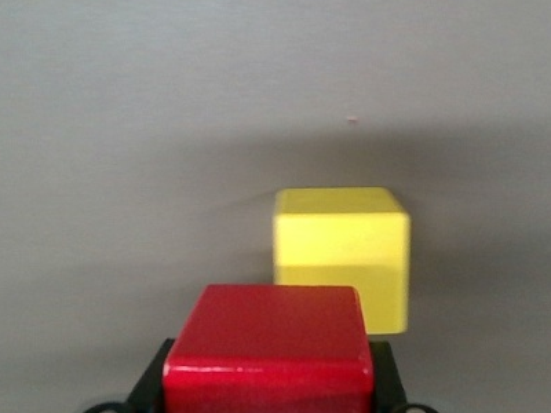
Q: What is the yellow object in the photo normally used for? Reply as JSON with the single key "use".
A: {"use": "stacking and building in play"}
Q: How much further away from here is the spot at (172, 236) than the yellow block seen at (342, 251)? Report lengths in mm. Tell me briefly.
A: Roughly 53mm farther from the camera.
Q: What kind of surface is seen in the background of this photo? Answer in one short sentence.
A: It is a plain, smooth grey surface with soft shadows on it.
Q: Measure the yellow block seen at (342, 251) to the red block seen at (266, 390), straight line. Report lengths in mm. Tell me briefly.
A: Looks like 81mm.
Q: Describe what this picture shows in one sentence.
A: A shiny red block sits between black gripper fingers at the bottom of the picture, with a yellow block just beyond it on a plain grey surface.
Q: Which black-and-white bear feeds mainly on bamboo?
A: The giant panda
